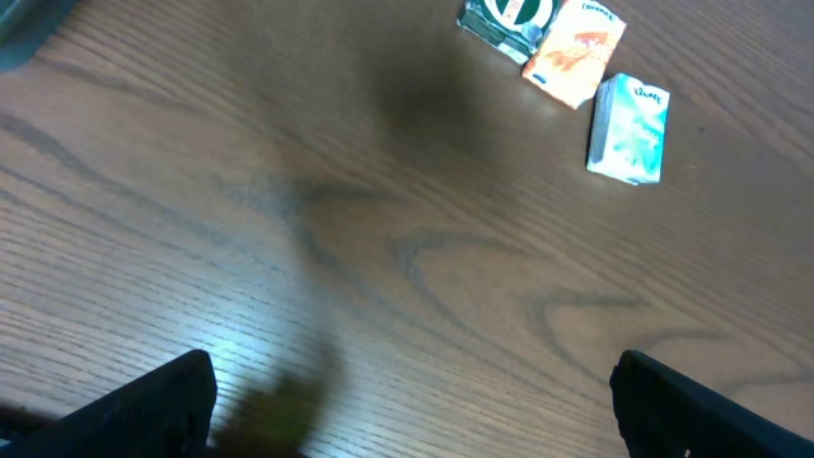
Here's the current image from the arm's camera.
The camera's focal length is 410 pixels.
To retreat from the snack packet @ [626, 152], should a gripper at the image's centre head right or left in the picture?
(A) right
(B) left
B
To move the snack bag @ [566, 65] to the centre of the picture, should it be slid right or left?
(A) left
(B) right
A
